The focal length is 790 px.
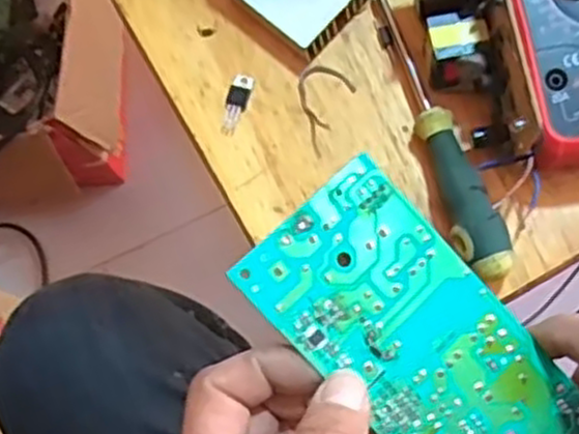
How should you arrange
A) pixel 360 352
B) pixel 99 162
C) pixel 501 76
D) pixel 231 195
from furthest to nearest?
pixel 99 162, pixel 231 195, pixel 501 76, pixel 360 352

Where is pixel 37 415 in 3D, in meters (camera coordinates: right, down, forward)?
(-0.133, 0.108, 0.440)

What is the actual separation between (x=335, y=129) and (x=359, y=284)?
11.4cm

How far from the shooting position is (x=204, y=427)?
27.7 cm

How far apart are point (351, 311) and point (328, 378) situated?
27 mm

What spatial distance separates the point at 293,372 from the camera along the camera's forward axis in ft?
0.94

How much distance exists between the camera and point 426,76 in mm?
381

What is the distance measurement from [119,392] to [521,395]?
0.707 feet

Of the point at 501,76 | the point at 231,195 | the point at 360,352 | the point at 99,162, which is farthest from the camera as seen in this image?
the point at 99,162

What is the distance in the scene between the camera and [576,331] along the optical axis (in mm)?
281

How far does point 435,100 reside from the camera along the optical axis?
14.91 inches

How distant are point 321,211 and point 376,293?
0.04 meters

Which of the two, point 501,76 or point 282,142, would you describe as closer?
point 501,76

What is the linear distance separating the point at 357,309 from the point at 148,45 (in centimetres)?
19.5

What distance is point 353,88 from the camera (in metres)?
0.39

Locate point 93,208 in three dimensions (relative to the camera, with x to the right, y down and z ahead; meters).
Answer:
(-0.227, -0.008, 0.980)

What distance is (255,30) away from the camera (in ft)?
1.34

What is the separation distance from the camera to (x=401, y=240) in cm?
30.3

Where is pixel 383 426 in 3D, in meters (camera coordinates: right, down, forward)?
(0.035, 0.078, 0.286)

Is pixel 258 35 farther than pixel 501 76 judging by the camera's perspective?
Yes

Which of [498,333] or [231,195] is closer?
[498,333]

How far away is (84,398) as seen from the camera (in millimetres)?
424

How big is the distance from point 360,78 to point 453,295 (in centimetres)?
13.8
